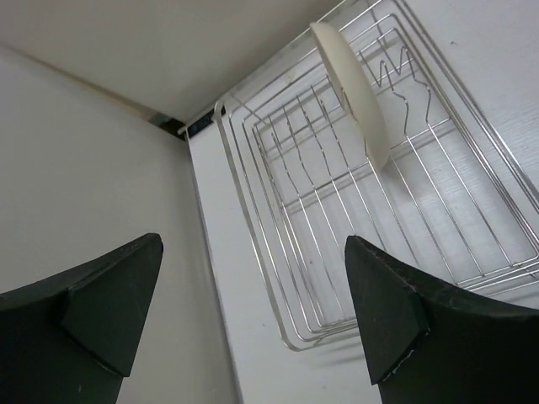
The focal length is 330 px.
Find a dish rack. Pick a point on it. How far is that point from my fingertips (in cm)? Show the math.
Where the fingertips would meet: pixel (251, 242), depth ~ 14.9 cm
Dish rack: pixel (451, 206), depth ~ 42.7 cm
Forward = object depth - fingertip depth = 42.7 - 14.9 = 27.8 cm
Right of the fingertips ~ 25.1 cm
Down from the fingertips ~ -1.5 cm
Distance = sqrt(forward**2 + right**2 + down**2) = sqrt(27.8**2 + 25.1**2 + (-1.5)**2) = 37.5 cm
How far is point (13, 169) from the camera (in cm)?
43.1
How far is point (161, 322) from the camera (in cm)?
53.5
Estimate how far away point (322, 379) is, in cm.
48.4
